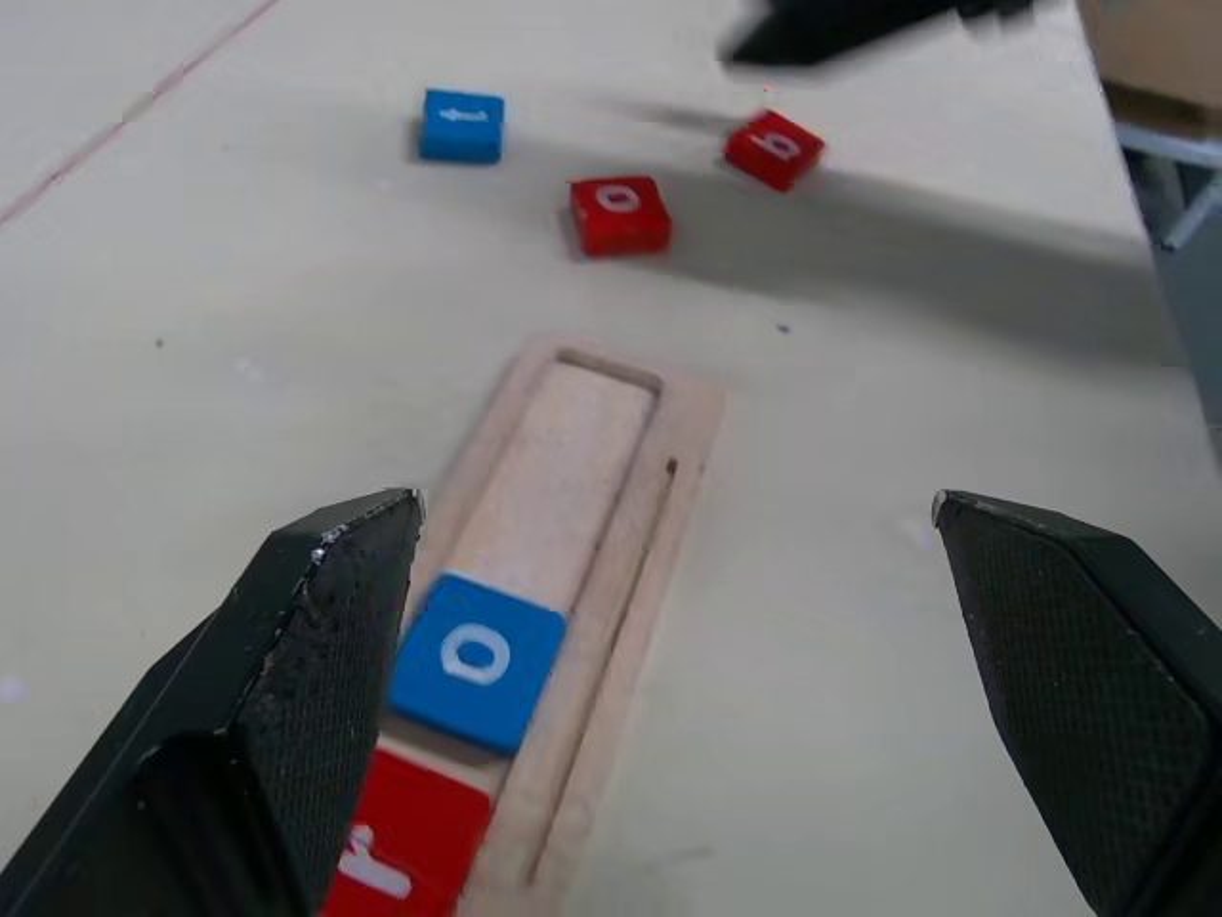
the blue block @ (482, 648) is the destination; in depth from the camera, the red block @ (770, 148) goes closer
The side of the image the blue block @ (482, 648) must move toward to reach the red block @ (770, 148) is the right.
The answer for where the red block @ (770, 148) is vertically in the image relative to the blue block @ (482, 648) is up.
